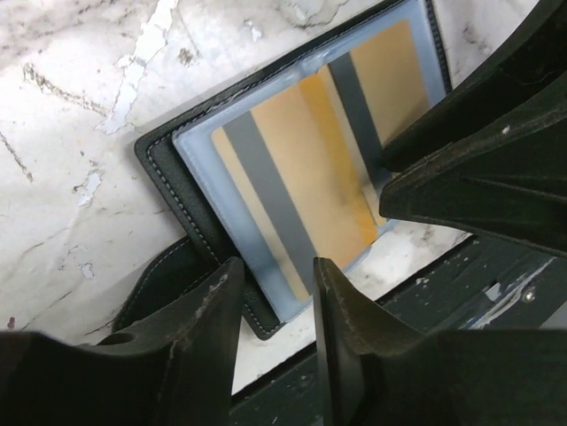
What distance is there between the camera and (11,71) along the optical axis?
0.389 ft

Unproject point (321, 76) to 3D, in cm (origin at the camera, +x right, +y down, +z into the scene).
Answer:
(1.6, -5.6, 15.9)

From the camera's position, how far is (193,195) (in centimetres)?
14.5

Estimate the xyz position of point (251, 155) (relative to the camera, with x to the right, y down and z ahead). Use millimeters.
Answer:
(-12, -22, 148)

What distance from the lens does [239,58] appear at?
5.98 inches

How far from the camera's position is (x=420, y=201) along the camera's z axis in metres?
0.152

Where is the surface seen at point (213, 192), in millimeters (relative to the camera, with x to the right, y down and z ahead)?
(-25, -8, 143)

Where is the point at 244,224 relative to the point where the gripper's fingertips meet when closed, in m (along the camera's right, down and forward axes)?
(-0.014, -0.016, 0.002)

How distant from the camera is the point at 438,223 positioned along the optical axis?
0.157 m

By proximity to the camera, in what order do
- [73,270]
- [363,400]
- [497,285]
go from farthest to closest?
[497,285] → [73,270] → [363,400]

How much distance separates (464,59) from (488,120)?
76mm

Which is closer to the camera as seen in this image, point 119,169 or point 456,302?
point 119,169

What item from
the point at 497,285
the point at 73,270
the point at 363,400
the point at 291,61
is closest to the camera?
the point at 363,400

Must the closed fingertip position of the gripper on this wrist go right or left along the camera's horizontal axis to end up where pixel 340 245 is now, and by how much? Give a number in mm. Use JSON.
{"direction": "right", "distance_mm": 28}

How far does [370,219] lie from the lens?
187 millimetres

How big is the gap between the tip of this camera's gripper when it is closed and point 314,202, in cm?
3.4

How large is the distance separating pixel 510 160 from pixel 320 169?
2.86 inches

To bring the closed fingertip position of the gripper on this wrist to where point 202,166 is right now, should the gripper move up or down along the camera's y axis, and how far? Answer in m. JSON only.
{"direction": "up", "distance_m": 0.037}

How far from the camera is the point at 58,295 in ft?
0.449

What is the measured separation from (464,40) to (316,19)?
101mm

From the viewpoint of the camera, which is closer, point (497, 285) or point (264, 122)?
point (264, 122)

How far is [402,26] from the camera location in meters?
0.175

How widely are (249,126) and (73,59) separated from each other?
6.0cm

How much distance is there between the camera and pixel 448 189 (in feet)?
0.477

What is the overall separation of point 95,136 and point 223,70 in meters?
0.053

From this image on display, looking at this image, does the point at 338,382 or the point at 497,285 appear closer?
the point at 338,382
